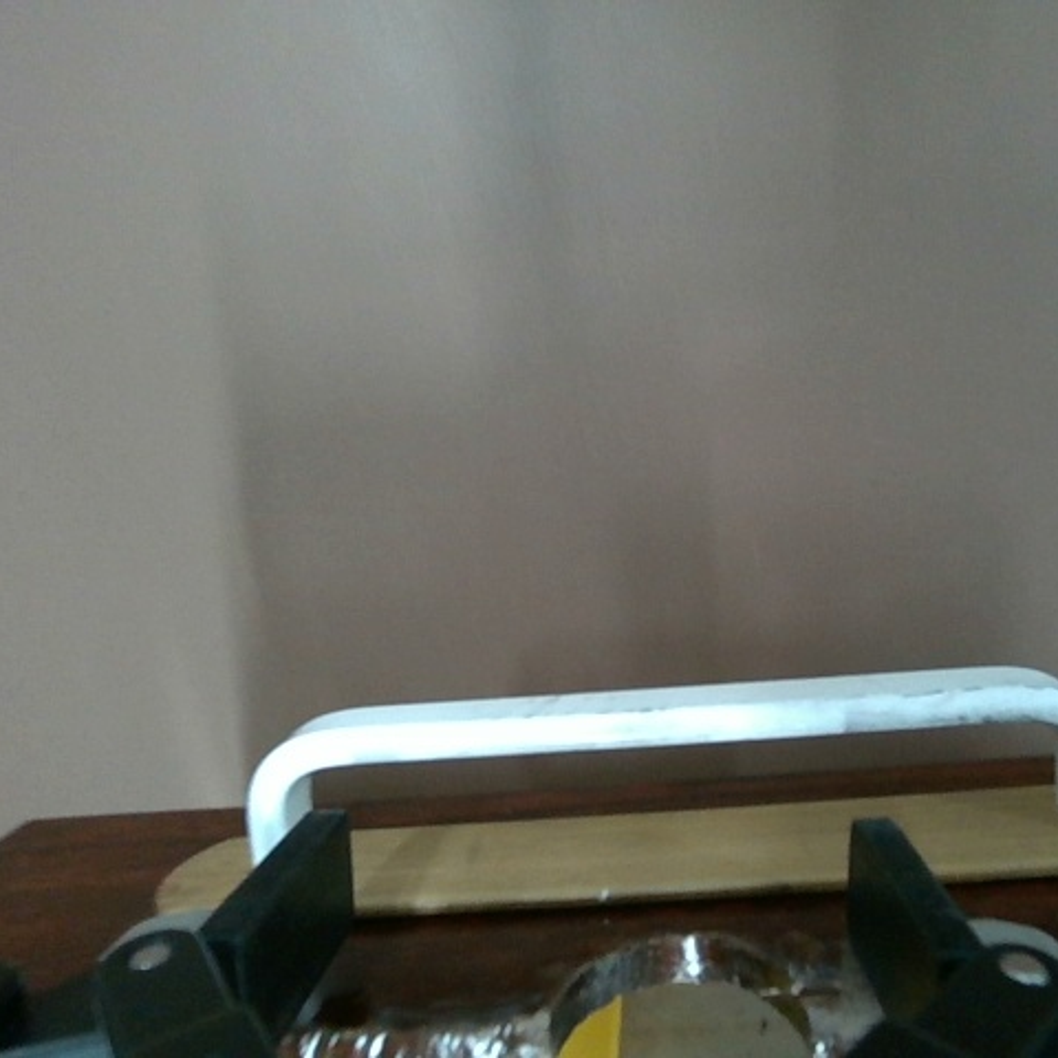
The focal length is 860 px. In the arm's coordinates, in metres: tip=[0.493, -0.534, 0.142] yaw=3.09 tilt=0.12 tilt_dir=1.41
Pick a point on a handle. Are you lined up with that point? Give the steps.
Handle: pixel (671, 724)
Going straight down, the gripper lands at: (631, 625)
Gap right in the picture ≈ 0.014 m
Gap up in the picture ≈ 0.022 m, ignoring height (the point only appears below the landing spot because of the viewpoint)
Picture right, in the arm's axes = (cos(yaw), sin(yaw)) = (cos(3.09), sin(3.09)) = (-0.999, 0.052)
Picture up, in the arm's axes = (-sin(yaw), cos(yaw)) = (-0.052, -0.999)
Move = gap right · picture right + gap up · picture up = 0.014 · (-0.999, 0.052) + 0.022 · (-0.052, -0.999) = (-0.015, -0.021) m
Goal = tip + move = (0.493, -0.534) + (-0.015, -0.021) = (0.478, -0.555) m
Distance to move = √((-0.015)² + (-0.021)²) = 0.026 m
Lined up (within 0.02 m)? 0.026 ≥ 0.02, so no
